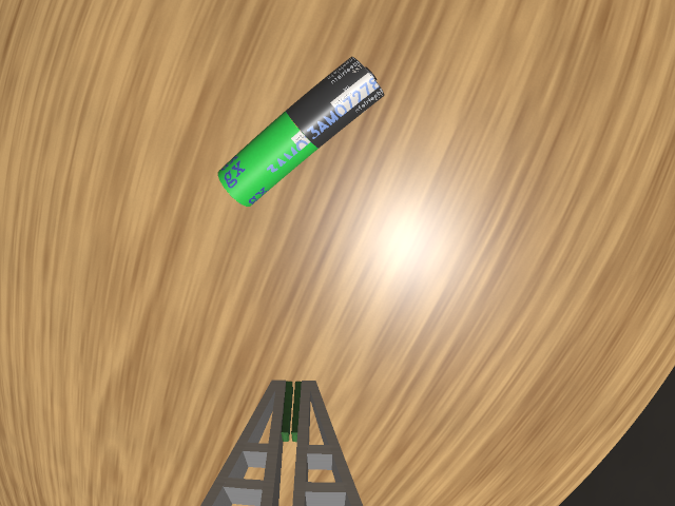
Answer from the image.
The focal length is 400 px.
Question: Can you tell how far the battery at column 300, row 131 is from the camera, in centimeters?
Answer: 13.2 cm.

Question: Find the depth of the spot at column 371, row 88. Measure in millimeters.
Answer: 127 mm.

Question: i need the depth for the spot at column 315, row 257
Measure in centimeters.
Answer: 16.4 cm.

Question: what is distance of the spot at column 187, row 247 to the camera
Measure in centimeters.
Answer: 16.6 cm.

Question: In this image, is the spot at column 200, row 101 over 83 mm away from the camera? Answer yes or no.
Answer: Yes.

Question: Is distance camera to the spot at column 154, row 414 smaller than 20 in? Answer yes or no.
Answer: Yes.

